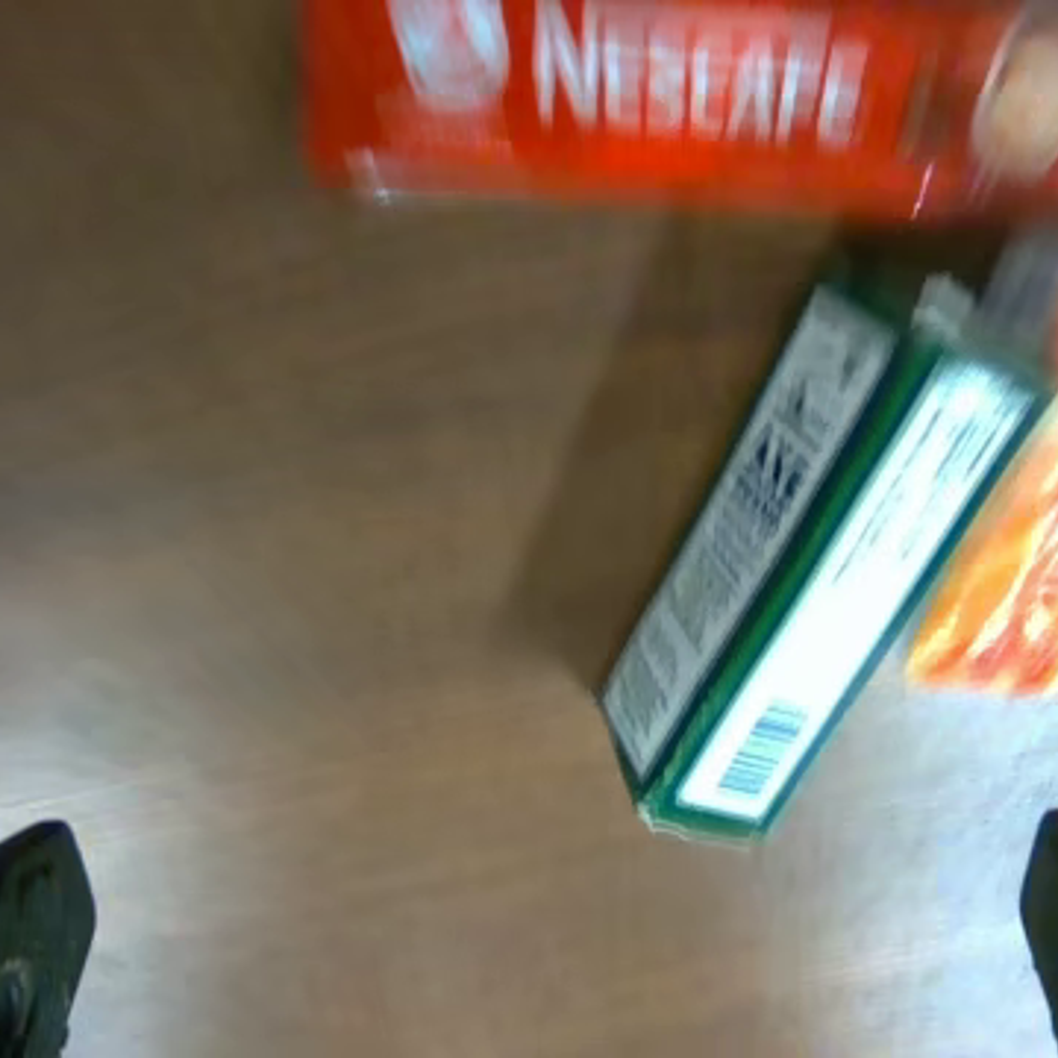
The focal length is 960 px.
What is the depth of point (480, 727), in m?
0.19
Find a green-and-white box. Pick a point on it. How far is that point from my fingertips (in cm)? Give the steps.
Where the fingertips would meet: at (554, 868), depth ≈ 9.5 cm
Green-and-white box: at (897, 409), depth ≈ 13.5 cm
Ahead = object depth - fingertip depth = 13.5 - 9.5 = 4.0 cm
Right of the fingertips ≈ 4.8 cm
Down from the fingertips ≈ -5.1 cm
Total distance = sqrt(ahead^2 + right^2 + down^2) = sqrt(4.0^2 + 4.8^2 + (-5.1)^2) = 8.1 cm
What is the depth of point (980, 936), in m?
0.24
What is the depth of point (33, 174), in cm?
14.0
